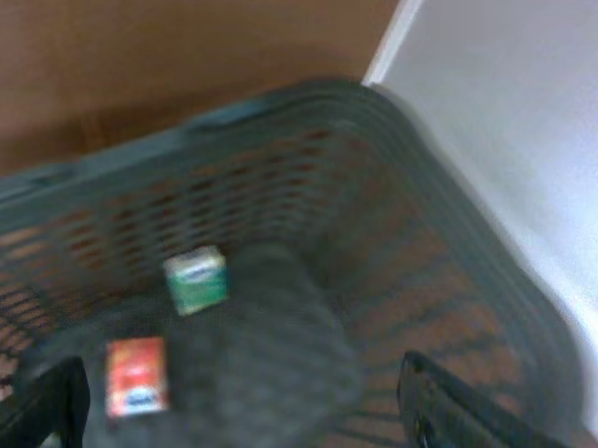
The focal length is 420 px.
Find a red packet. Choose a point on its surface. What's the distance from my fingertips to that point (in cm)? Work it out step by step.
Where the fingertips would meet: at (243, 378), depth ≈ 9.5 cm
Red packet: at (135, 379), depth ≈ 42.5 cm
Forward = object depth − fingertip depth = 42.5 − 9.5 = 33.0 cm
Right of the fingertips ≈ -11.3 cm
Down from the fingertips ≈ 11.8 cm
Straight-line distance = √(forward² + right² + down²) = √(33.0² + (-11.3)² + 11.8²) = 36.8 cm
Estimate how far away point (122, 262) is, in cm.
39.6
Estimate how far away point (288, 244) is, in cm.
53.3
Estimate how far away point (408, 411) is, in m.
0.089
